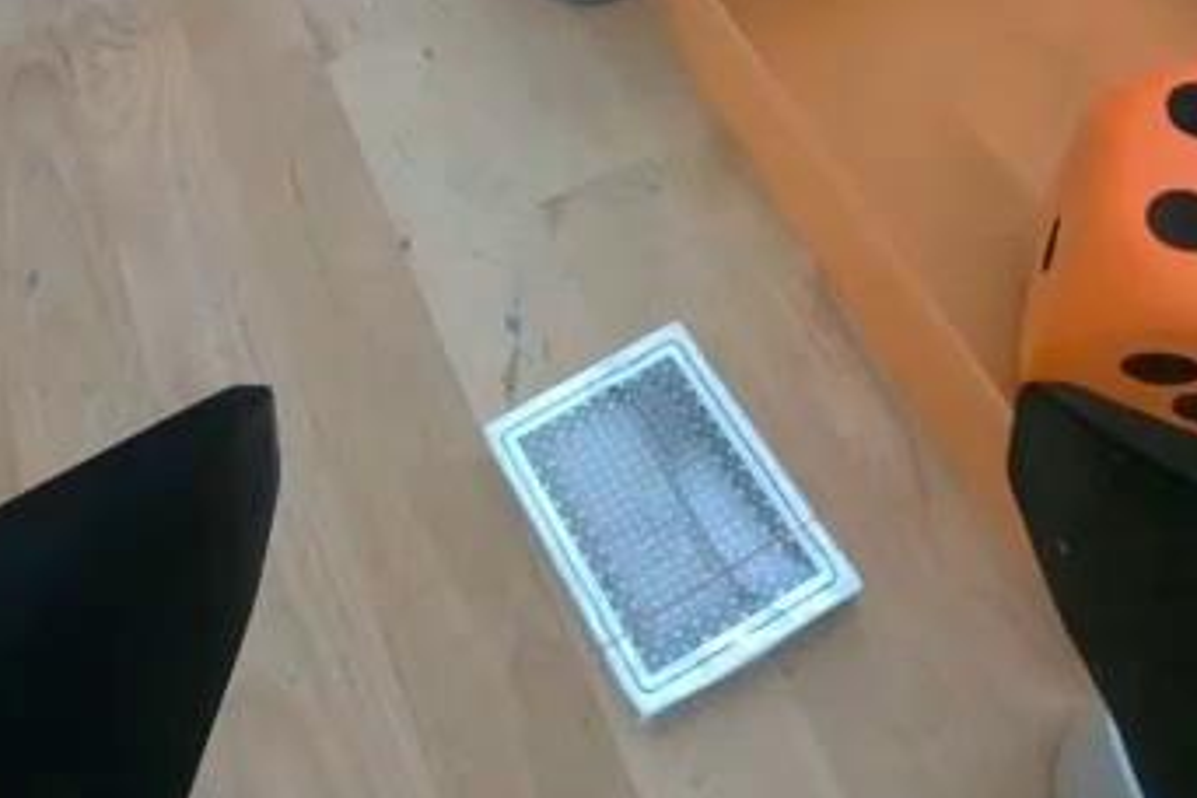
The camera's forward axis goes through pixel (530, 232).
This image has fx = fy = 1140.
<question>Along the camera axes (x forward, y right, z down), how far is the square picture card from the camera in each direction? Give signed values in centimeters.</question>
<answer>[30.3, 3.8, 7.5]</answer>
